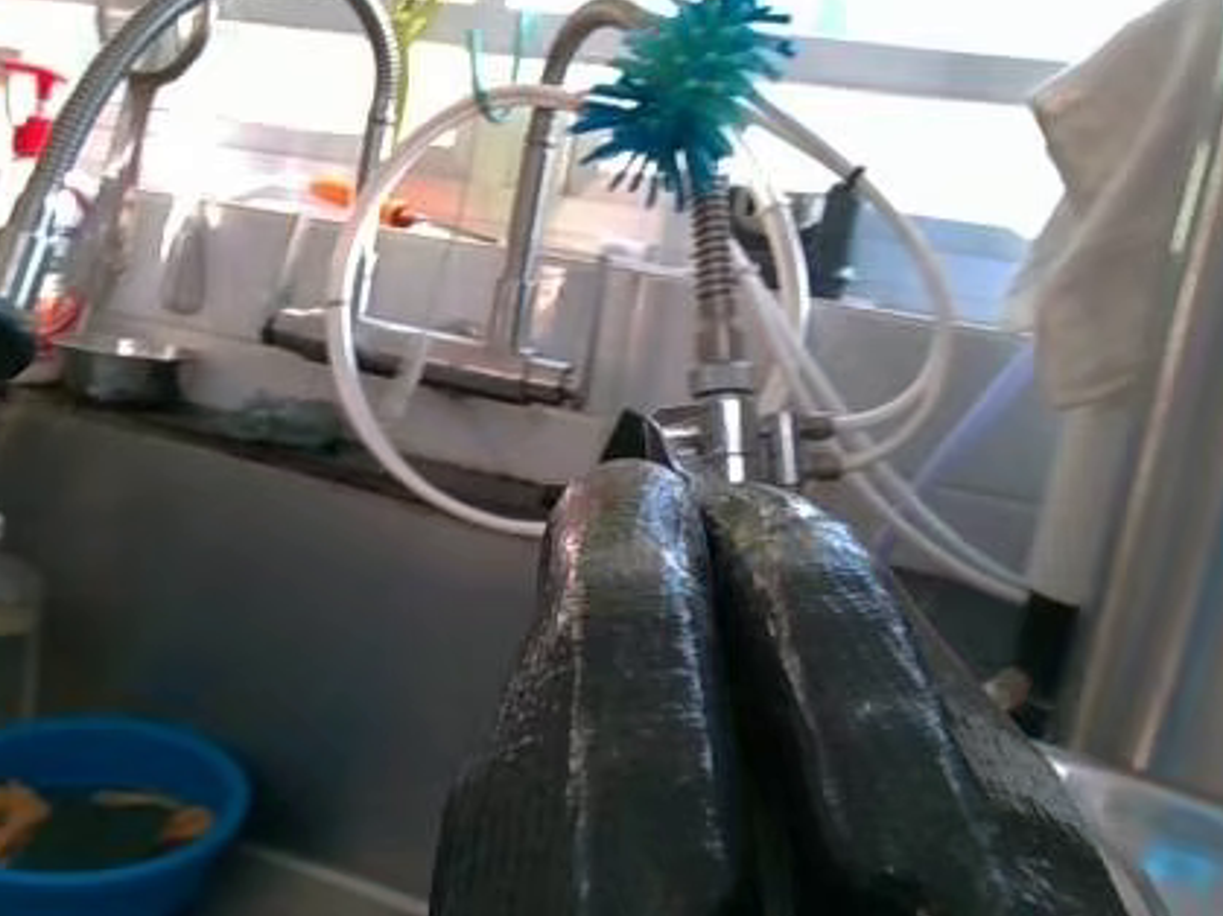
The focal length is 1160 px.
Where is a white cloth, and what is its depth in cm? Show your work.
Pixel: (1128, 115)
Edges: (1048, 398), (1145, 16)
Size in pixels = √((1145 - 1048)² + (398 - 16)²) = 394 px
Real size ≈ 14.7 cm
Distance = focal length × real size / size in pixels = 1160 × 14.7 / 394 = 43.3 cm
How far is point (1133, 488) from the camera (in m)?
0.291
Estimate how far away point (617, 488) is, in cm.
8.8
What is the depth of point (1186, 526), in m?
0.274
